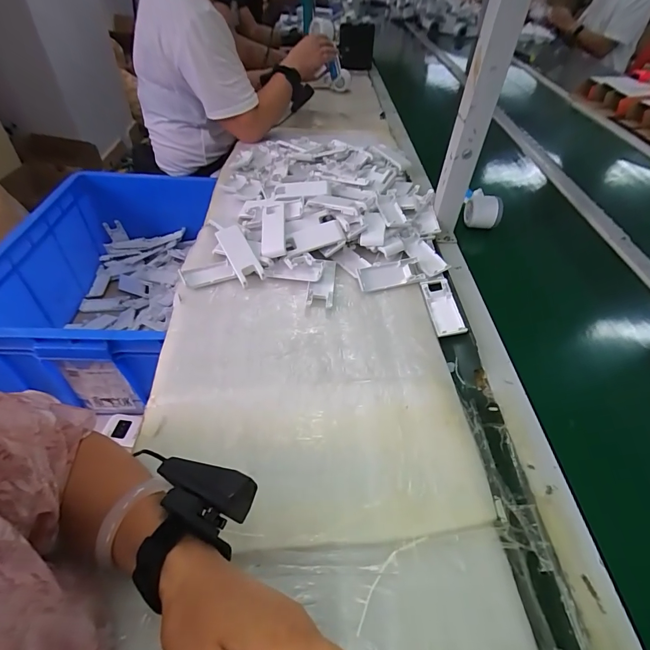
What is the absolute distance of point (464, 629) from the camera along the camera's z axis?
301 millimetres

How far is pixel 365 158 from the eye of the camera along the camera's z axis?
801 millimetres

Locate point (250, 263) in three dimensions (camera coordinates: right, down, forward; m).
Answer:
(-0.111, -0.091, 0.560)

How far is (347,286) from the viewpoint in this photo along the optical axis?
0.581m

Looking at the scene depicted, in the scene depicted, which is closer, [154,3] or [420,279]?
[420,279]

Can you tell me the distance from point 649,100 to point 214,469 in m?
1.693

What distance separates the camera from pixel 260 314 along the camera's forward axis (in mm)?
524

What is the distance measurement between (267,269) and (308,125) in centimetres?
62.9

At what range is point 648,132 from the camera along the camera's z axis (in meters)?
1.162

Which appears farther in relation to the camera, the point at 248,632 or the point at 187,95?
the point at 187,95

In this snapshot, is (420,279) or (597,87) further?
(597,87)

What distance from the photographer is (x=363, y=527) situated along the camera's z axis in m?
0.344

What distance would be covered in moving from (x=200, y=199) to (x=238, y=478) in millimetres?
790

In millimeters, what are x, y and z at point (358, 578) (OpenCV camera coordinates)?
(28, 216, 321)

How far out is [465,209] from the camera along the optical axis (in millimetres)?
716

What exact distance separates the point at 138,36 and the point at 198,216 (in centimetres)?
37.8

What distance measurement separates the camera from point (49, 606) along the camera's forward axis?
0.219 meters

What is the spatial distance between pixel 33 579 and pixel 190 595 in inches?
3.48

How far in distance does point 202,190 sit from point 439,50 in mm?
1931

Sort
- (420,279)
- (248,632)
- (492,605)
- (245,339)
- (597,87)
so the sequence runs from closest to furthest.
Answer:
(248,632) < (492,605) < (245,339) < (420,279) < (597,87)

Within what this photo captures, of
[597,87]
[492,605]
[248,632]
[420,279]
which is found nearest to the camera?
[248,632]

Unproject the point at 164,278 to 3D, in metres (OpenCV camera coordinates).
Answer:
(-0.381, -0.110, 0.897)

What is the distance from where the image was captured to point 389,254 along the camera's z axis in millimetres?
606
